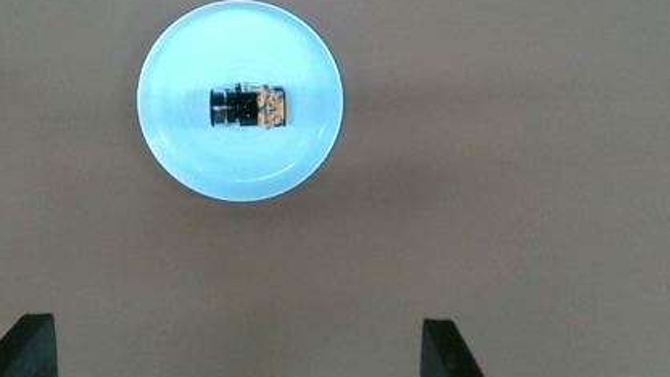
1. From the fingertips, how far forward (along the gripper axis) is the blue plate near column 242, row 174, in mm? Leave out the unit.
428
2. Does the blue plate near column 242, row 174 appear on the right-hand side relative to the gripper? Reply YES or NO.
NO
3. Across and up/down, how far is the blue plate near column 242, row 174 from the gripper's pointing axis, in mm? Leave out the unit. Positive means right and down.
-27, 54
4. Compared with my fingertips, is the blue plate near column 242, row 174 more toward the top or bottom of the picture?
top
